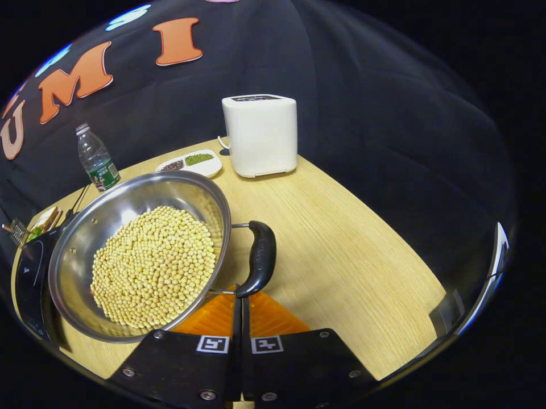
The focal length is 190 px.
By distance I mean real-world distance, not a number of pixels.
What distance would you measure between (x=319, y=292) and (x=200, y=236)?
6.38 inches

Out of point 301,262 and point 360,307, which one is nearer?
point 360,307

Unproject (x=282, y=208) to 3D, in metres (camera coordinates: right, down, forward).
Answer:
(0.015, 0.006, 0.274)

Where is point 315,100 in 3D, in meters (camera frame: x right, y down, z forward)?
(0.207, -0.503, 0.659)

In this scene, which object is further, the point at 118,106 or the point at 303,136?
the point at 303,136

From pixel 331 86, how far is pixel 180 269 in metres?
0.82

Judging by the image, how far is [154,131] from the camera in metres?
0.49

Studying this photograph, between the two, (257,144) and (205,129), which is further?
(205,129)

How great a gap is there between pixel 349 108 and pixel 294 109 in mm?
481

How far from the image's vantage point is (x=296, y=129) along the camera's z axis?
0.954 ft

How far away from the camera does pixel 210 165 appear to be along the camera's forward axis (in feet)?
1.22

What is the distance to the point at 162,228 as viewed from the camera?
22.0 centimetres

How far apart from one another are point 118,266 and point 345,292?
279 millimetres

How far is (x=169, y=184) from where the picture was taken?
246mm

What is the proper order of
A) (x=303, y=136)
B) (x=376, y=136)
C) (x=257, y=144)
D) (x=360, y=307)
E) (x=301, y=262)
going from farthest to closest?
1. (x=303, y=136)
2. (x=376, y=136)
3. (x=257, y=144)
4. (x=301, y=262)
5. (x=360, y=307)

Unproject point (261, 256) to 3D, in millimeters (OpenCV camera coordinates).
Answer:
(-8, 43, 127)

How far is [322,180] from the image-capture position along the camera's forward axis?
332 mm

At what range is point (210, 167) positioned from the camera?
362 millimetres

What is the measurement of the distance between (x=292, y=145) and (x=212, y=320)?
0.989 feet

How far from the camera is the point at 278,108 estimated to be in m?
0.25

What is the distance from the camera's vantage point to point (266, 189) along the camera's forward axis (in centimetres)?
31.5

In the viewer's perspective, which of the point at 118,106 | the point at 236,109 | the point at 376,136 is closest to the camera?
the point at 236,109

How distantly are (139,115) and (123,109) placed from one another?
0.07m
